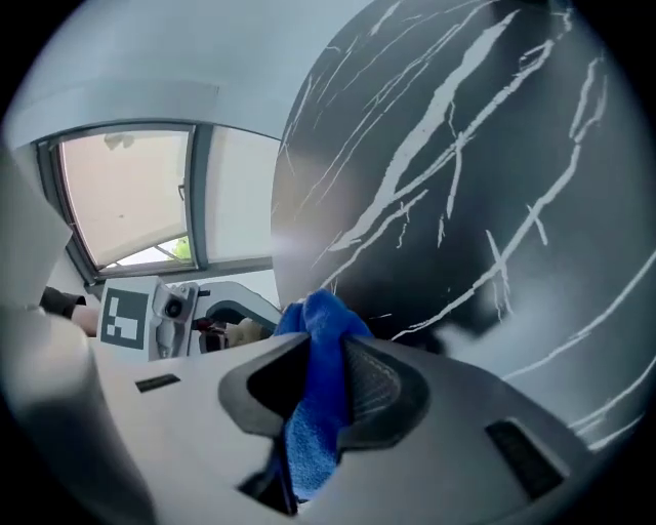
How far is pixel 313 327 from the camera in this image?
0.097 m

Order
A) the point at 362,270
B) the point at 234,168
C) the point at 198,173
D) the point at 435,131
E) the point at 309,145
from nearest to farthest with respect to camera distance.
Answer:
the point at 435,131 < the point at 362,270 < the point at 309,145 < the point at 198,173 < the point at 234,168

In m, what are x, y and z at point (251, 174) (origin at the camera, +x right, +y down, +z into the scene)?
(-0.418, -0.469, 0.738)

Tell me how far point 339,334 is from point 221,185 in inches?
36.42

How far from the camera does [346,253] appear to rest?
0.150m

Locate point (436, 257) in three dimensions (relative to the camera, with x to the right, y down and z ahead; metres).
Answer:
(0.072, -0.001, 0.091)

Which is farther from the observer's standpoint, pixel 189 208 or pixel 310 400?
pixel 189 208

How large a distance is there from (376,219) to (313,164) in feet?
0.388

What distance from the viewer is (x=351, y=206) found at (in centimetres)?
14.1

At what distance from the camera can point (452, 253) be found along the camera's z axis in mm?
83

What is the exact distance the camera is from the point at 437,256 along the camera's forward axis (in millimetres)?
90

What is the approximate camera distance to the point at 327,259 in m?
0.173

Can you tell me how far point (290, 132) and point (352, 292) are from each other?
0.268 m

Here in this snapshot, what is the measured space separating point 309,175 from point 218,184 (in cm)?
78.1

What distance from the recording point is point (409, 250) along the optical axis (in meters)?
0.105

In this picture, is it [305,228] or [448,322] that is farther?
[305,228]

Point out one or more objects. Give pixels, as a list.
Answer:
- cloth (318, 409)

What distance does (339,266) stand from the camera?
159 millimetres
